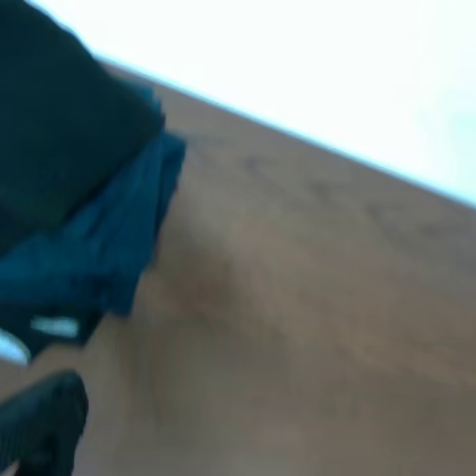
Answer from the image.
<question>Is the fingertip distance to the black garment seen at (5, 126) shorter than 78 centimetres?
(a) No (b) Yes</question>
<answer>(b)</answer>
